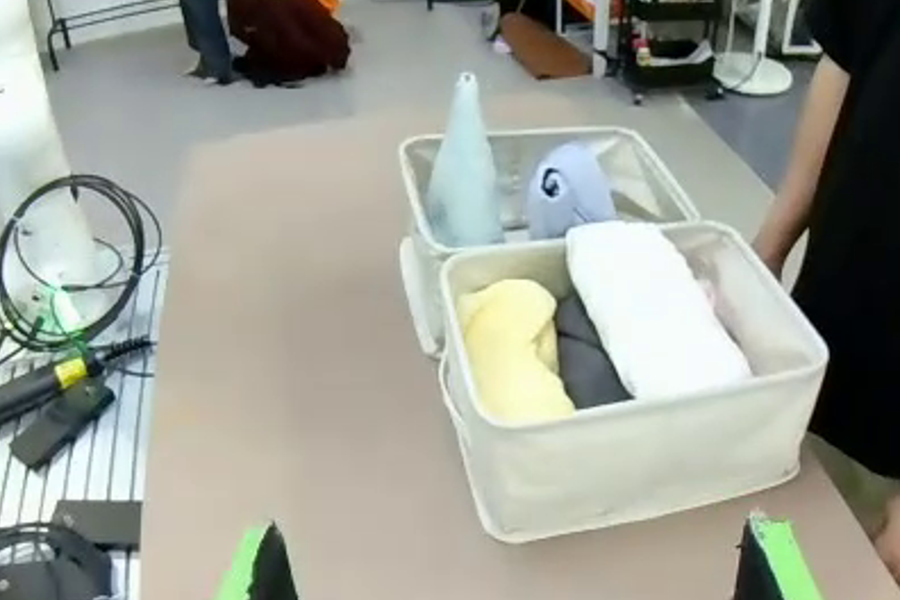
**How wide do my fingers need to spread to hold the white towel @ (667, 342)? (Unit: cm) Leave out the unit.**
9.4

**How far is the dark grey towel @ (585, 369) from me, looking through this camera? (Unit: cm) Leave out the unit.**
70.0

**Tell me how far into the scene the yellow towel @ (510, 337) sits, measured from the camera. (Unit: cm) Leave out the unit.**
70.8

